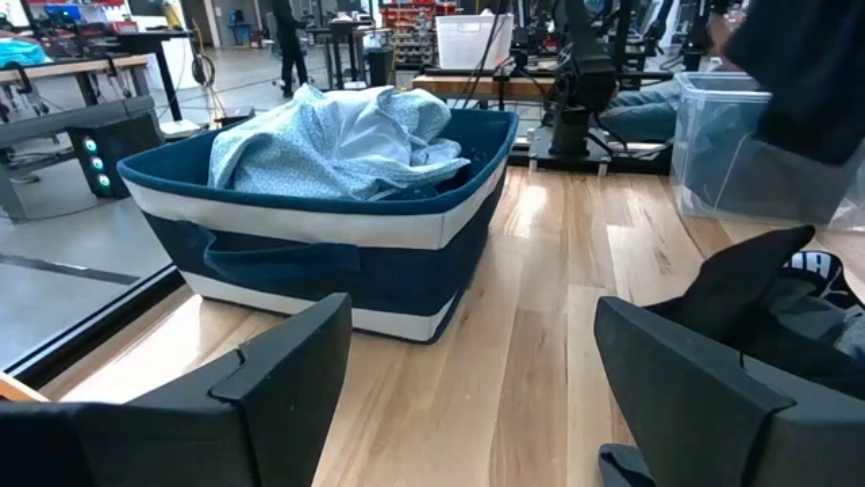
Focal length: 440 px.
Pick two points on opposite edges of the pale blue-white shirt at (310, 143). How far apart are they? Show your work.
Real span: about 23.1 cm
Endpoints: (214, 143), (457, 143)
Span in the image = 457 - 214 = 243 px
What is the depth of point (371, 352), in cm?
34.1
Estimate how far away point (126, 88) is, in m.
3.232
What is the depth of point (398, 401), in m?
0.297
